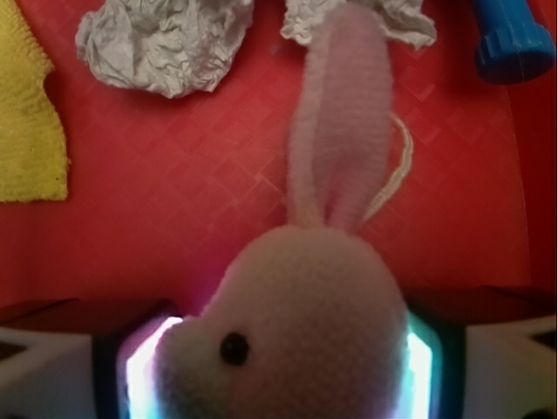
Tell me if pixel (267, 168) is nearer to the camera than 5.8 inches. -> Yes.
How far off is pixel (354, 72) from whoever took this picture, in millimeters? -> 58
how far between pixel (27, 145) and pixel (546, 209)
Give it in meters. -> 0.133
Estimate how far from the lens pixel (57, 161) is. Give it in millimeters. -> 71
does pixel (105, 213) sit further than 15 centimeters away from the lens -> No.
